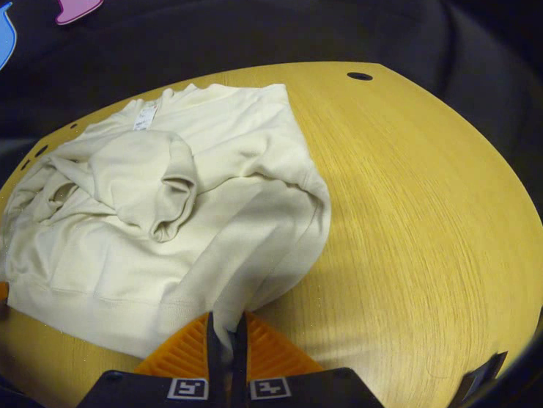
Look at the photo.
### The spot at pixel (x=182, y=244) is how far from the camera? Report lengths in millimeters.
About 160 mm.

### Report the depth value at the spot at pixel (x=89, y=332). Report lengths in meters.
About 0.110 m.

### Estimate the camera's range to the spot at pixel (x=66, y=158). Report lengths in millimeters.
About 229 mm.

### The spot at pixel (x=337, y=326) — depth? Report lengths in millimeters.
About 125 mm.

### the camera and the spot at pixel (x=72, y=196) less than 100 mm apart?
No.

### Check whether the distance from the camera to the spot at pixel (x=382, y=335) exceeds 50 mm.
Yes.

